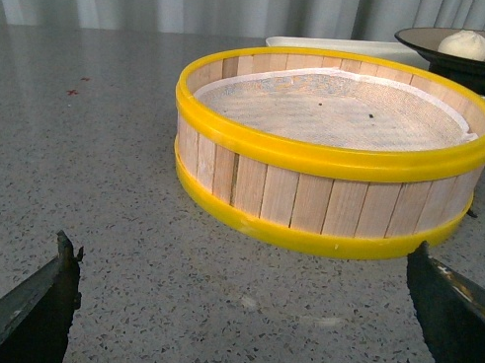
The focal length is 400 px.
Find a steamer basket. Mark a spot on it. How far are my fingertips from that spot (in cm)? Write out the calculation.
Where the fingertips would meet: at (238, 265), depth ≈ 10.2 cm
Steamer basket: at (313, 198), depth ≈ 20.5 cm
Ahead = object depth − fingertip depth = 20.5 − 10.2 = 10.3 cm
Right of the fingertips ≈ 4.8 cm
Down from the fingertips ≈ -1.3 cm
Straight-line distance = √(ahead² + right² + down²) = √(10.3² + 4.8² + (-1.3)²) = 11.4 cm
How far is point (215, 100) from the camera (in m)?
0.338
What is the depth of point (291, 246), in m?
0.224
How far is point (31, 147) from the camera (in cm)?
32.0
